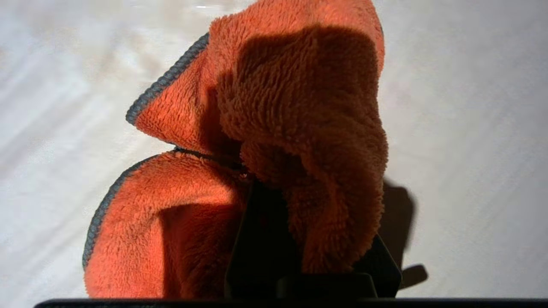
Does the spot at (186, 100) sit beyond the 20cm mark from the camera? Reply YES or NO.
NO

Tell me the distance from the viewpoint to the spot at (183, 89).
12.2cm

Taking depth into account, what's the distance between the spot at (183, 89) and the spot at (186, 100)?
0.5cm

